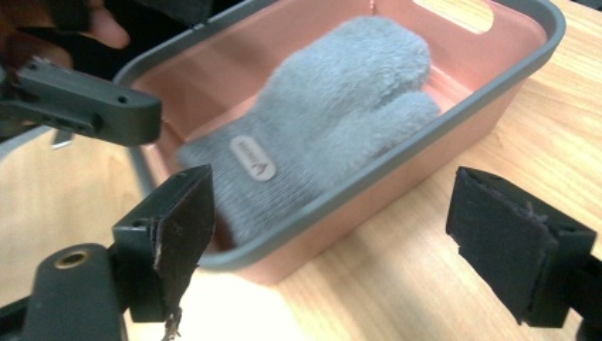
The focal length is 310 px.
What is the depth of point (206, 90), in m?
0.28
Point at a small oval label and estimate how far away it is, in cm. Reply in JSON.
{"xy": [256, 161], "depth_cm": 19.0}
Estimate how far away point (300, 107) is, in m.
0.21
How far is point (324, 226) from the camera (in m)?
0.19
